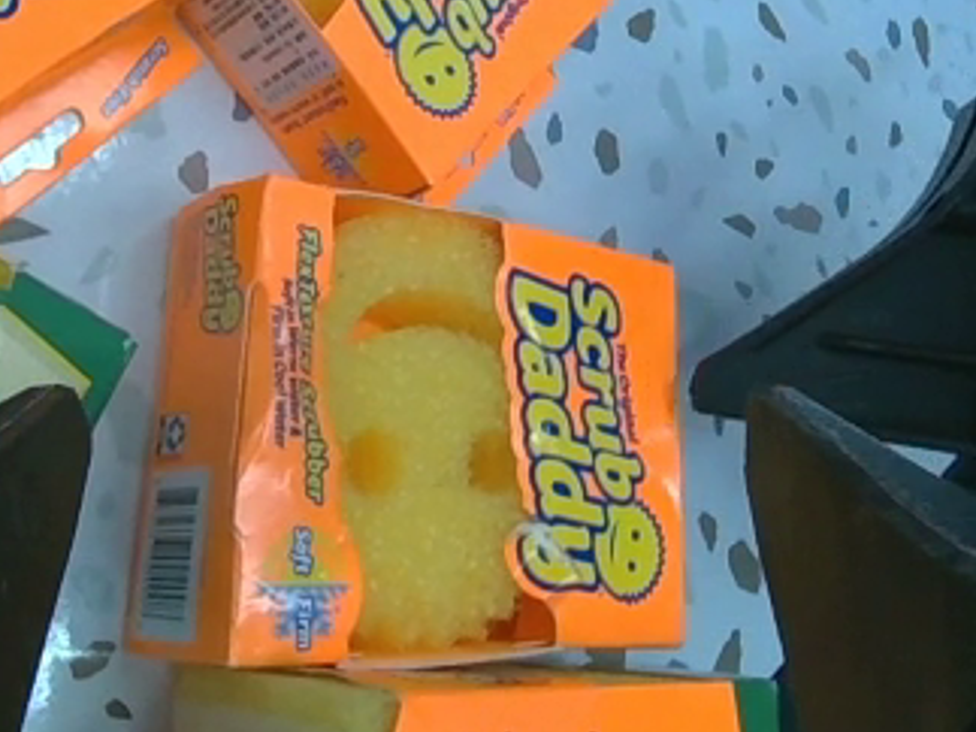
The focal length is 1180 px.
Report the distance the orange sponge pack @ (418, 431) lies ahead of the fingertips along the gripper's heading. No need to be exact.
roughly 0.06 meters
